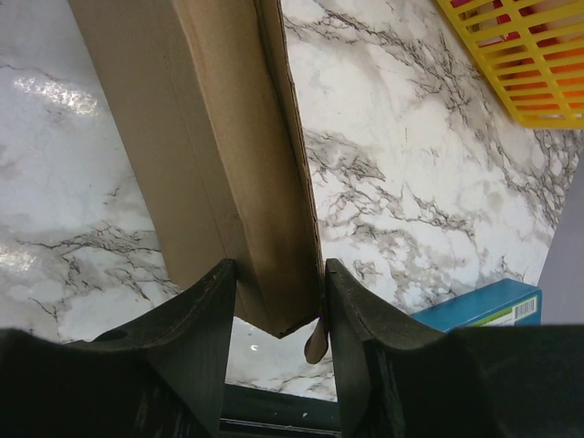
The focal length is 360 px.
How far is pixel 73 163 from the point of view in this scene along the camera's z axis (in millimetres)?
217

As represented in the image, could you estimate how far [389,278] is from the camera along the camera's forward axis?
1.125 feet

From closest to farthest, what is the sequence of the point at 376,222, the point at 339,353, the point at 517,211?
the point at 339,353 < the point at 376,222 < the point at 517,211

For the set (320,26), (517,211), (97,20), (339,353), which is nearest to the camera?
(339,353)

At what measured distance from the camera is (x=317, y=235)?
13.5 centimetres

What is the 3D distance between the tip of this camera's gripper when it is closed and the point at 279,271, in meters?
0.013

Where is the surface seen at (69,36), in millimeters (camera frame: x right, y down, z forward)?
(-133, -109, 209)

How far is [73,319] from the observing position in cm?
22.7

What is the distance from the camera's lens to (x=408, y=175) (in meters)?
0.340

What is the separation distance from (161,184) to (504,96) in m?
0.355

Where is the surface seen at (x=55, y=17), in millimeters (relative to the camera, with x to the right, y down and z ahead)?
(-139, -118, 205)

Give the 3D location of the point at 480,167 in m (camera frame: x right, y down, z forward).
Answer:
(0.201, -0.058, 0.386)

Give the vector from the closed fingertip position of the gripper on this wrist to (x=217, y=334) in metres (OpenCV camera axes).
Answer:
(-0.018, 0.016, -0.038)

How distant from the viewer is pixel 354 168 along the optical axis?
31.1 centimetres

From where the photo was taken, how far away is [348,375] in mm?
89

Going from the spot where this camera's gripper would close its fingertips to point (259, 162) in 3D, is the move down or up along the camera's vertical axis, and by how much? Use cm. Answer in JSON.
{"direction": "up", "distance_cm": 4.0}

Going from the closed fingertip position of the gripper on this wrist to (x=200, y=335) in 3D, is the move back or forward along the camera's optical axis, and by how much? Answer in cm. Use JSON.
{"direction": "back", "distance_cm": 5.7}

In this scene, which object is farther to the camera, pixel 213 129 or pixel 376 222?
pixel 376 222

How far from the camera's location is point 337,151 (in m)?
0.301

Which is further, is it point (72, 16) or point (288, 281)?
point (72, 16)

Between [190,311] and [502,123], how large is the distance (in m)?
0.419

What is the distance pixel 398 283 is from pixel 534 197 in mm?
231

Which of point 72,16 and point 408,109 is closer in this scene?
point 72,16

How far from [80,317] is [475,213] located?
0.379 metres

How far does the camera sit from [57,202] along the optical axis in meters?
0.216

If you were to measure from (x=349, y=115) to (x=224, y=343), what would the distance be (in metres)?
0.235

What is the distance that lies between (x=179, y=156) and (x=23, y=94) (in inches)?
4.87
